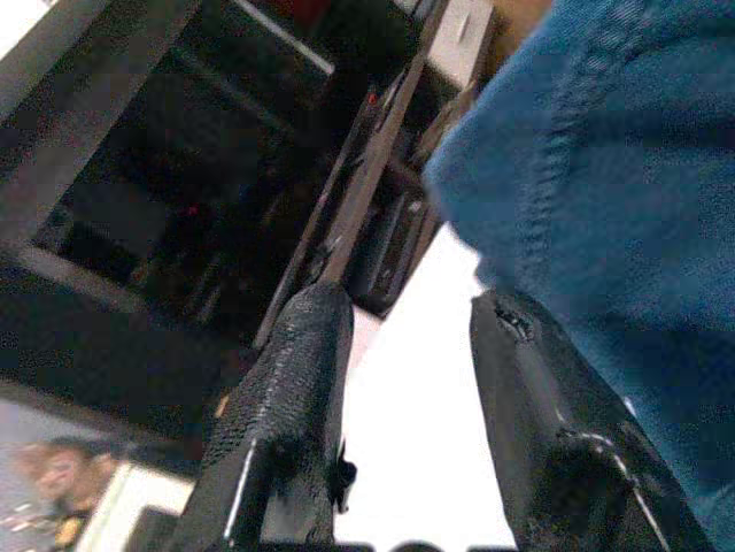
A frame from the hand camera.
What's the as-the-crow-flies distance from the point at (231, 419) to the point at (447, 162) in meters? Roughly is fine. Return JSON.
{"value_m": 0.13}
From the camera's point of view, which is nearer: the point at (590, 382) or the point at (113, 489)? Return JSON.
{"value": "point at (590, 382)"}
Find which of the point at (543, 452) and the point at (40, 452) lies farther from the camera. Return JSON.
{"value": "point at (40, 452)"}
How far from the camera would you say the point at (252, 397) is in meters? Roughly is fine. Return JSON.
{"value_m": 0.06}
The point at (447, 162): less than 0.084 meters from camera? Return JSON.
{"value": false}
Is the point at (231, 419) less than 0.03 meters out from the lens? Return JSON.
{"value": false}
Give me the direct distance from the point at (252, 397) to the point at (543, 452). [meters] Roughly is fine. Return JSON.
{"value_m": 0.04}
